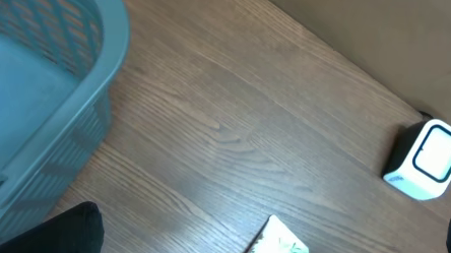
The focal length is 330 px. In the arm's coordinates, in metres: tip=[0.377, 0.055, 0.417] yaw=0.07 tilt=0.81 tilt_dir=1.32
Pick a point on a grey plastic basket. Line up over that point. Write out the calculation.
Grey plastic basket: pixel (35, 10)
Going straight down, the gripper lands at: (176, 209)
Offset right in the image ≈ -0.168 m
Offset up in the image ≈ 0.193 m
Image right, in the arm's axes = (cos(yaw), sin(yaw)) = (cos(0.07), sin(0.07)) = (0.998, 0.070)
Image up, in the arm's axes = (-sin(yaw), cos(yaw)) = (-0.070, 0.998)
Move = offset right · image right + offset up · image up = -0.168 · (0.998, 0.070) + 0.193 · (-0.070, 0.998) = (-0.181, 0.181) m
Target = tip + move = (0.377, 0.055) + (-0.181, 0.181) = (0.196, 0.236) m
Length of the move = √((-0.181)² + 0.181²) = 0.256 m
Already lined up (within 0.02 m)? 0.256 ≥ 0.02, so no
